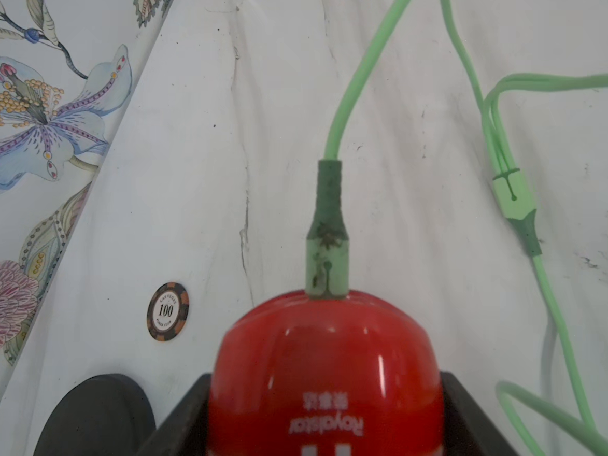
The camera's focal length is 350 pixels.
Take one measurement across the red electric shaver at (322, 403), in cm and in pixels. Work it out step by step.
True size ~ 5.0 cm
Edges: (209, 403), (443, 403)
Size in pixels = 443 - 209 = 234 px
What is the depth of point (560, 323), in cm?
16.0
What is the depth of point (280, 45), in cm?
30.9
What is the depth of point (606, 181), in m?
0.17
